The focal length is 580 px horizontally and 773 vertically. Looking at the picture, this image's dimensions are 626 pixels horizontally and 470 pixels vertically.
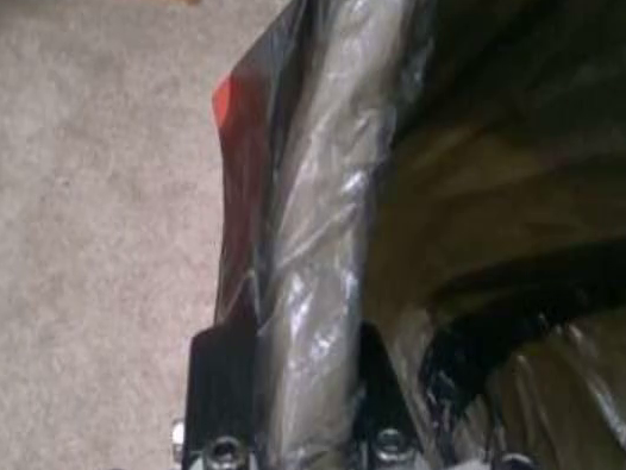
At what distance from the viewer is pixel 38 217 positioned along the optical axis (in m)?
0.630

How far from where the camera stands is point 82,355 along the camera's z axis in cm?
53.5

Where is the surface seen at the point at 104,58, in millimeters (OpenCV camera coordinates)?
(-308, -196, 851)

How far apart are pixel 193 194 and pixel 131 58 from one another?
0.258m

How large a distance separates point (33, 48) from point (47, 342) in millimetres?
439

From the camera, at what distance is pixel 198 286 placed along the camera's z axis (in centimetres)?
62.0

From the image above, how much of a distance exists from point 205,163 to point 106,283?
201mm

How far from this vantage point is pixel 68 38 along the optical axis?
2.831 feet

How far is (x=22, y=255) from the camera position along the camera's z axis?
0.593 m

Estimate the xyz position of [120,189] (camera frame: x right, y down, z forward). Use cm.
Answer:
(-23.0, -4.1, 68.6)

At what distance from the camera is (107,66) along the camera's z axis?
840mm

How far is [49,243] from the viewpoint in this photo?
24.04 inches

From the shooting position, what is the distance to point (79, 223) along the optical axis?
638mm

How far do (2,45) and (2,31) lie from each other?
3.1 cm

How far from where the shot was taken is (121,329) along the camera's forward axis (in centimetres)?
56.4

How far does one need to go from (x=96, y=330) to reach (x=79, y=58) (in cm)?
40.7

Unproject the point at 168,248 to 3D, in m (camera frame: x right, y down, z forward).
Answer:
(-0.161, 0.011, 0.644)
